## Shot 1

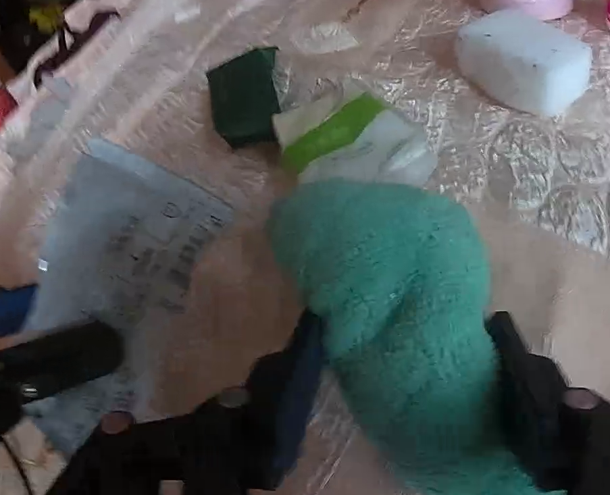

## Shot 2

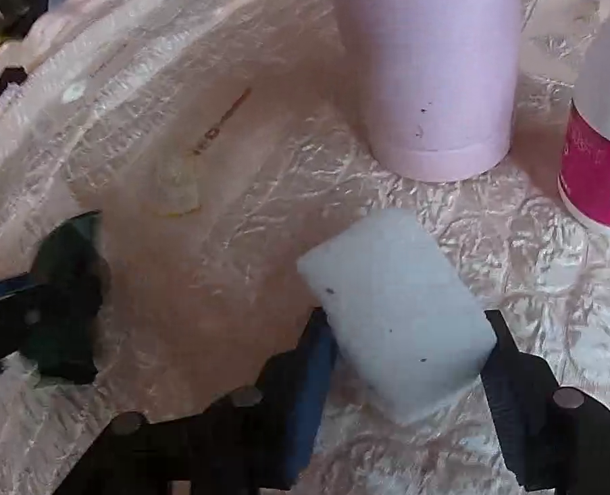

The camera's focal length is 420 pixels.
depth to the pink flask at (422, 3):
101 millimeters.
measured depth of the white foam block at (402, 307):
107 millimeters.
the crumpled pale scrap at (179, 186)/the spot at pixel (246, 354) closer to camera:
The spot at pixel (246, 354).
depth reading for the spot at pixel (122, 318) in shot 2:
176 millimeters.
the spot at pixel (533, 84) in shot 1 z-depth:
150 millimeters.
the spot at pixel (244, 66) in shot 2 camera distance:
273 millimeters.
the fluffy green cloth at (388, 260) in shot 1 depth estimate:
105 millimeters.
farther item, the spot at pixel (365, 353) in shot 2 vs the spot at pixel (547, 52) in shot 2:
The spot at pixel (547, 52) in shot 2.
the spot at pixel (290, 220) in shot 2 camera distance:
177 millimeters.
